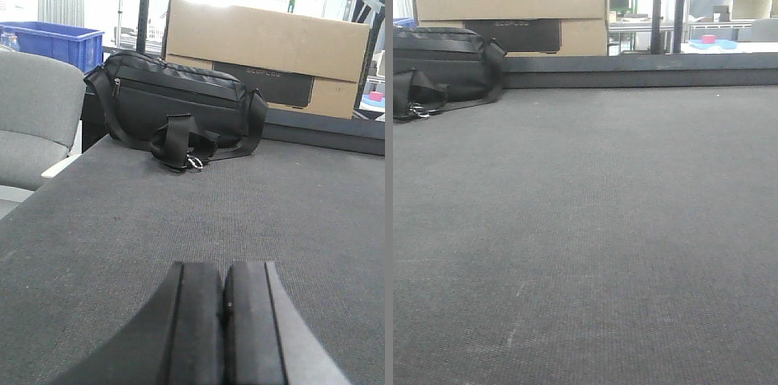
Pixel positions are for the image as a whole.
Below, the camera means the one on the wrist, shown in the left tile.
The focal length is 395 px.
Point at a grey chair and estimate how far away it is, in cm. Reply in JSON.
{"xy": [17, 111], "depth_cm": 117.2}
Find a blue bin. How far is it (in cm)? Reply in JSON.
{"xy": [58, 47], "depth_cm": 143.0}
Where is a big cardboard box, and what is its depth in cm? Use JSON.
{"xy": [266, 47], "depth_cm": 89.6}
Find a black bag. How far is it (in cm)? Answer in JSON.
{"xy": [177, 100], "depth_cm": 77.4}
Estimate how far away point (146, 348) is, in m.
0.072
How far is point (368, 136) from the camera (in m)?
0.926
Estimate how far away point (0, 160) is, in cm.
117.0
